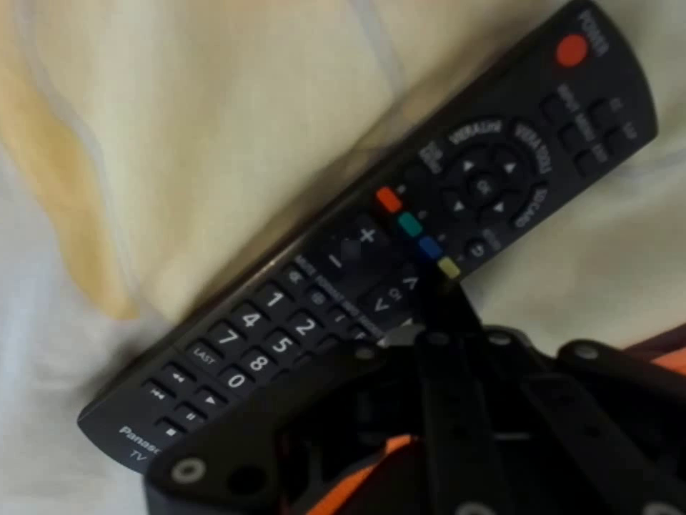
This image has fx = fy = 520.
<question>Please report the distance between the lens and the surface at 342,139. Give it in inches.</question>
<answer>Roughly 6.1 inches from the viewpoint.</answer>
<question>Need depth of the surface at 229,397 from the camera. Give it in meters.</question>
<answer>It's roughly 0.182 meters from the lens.</answer>
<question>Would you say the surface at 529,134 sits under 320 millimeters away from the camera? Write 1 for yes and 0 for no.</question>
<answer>1</answer>
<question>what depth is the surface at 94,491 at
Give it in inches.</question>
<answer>8.2 inches, roughly.</answer>
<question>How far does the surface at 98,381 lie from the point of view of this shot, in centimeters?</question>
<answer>Roughly 18.3 centimeters.</answer>
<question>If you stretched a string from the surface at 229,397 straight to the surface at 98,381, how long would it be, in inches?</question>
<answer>I'd say 1.8 inches.</answer>
